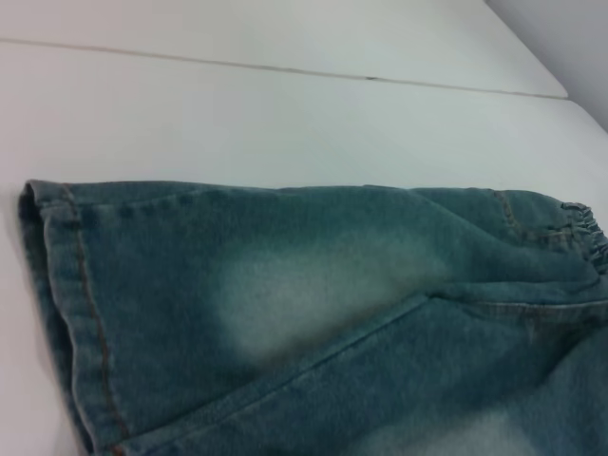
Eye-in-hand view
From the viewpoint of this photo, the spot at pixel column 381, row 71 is 61 cm away.
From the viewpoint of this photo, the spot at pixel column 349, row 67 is 58 cm away.
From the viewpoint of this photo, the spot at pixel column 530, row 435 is 36 cm away.
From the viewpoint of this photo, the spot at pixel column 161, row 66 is 43 cm away.
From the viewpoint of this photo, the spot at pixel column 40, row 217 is 29 cm away.
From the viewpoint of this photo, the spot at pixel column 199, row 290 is 31 cm away.
